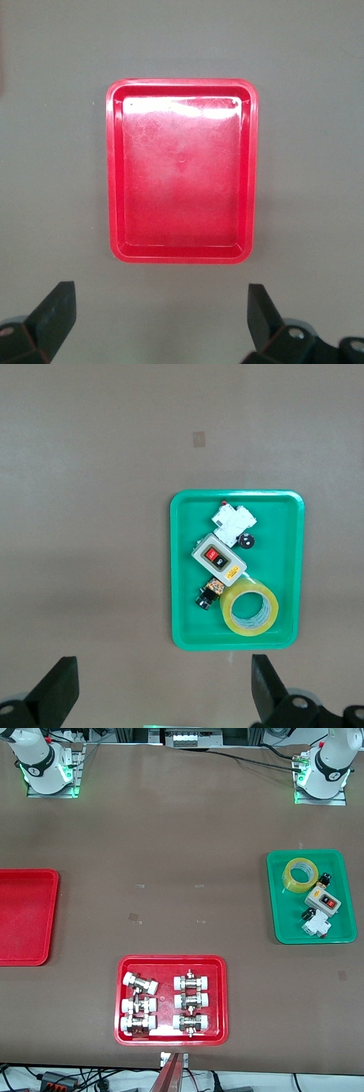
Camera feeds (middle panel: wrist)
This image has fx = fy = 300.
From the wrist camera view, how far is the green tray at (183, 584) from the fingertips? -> Approximately 450 mm.
